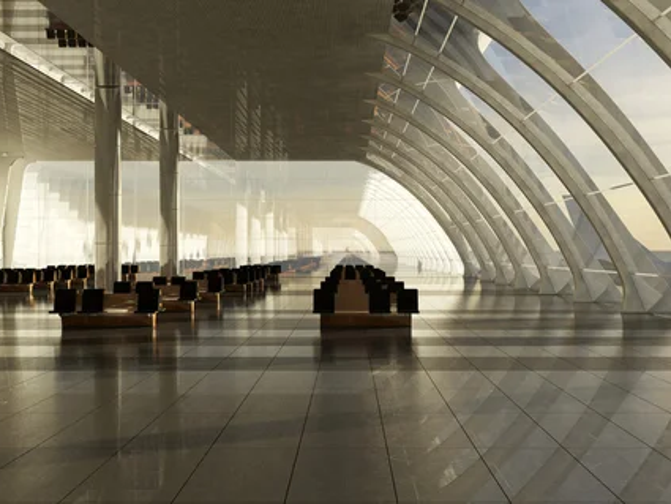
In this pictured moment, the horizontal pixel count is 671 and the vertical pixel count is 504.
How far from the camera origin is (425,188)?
4569 cm

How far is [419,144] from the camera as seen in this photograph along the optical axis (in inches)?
1331

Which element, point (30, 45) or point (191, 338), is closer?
point (191, 338)

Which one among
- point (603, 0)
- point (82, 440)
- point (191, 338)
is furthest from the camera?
point (191, 338)

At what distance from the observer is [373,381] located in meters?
10.2

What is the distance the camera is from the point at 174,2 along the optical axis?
16.3 meters

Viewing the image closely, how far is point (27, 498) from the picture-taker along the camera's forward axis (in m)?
5.40

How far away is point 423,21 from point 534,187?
10.1 metres

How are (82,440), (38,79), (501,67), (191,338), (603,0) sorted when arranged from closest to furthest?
(82,440) < (603,0) < (191,338) < (501,67) < (38,79)

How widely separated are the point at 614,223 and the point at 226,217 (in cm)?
2368

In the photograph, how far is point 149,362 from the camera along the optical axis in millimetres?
11918

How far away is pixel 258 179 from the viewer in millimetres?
46591

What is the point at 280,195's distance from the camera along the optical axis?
49.7 m

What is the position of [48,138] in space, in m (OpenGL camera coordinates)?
(-11.69, 4.63, -38.48)

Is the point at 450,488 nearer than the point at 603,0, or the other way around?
the point at 450,488

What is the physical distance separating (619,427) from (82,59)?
19.3 m

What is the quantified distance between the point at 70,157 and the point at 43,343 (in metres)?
32.9

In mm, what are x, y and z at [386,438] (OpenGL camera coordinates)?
(381, -1403, -7085)

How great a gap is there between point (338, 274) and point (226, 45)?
14933 millimetres

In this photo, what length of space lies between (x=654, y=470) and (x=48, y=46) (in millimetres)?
19004

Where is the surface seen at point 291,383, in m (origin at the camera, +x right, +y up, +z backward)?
(-0.47, -1.40, -10.06)

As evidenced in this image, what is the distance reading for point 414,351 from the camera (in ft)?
43.5

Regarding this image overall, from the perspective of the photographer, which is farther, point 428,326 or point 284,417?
point 428,326
